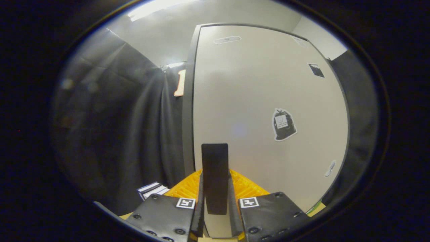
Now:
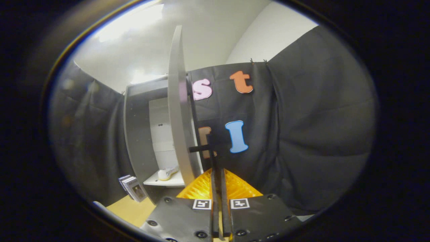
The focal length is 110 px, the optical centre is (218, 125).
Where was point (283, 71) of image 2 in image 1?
[346, 76]
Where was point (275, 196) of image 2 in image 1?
on the gripper
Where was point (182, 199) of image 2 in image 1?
on the gripper
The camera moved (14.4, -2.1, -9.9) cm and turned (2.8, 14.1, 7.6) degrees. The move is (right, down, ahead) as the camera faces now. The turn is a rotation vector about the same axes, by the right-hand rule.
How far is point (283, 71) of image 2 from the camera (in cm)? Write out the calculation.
In image 1: (346, 76)
Lens distortion: too large to triangulate
Depth: about 30.1 cm
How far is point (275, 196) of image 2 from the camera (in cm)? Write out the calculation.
In image 1: it moves with the camera, so can't triangulate
Depth: about 5.9 cm
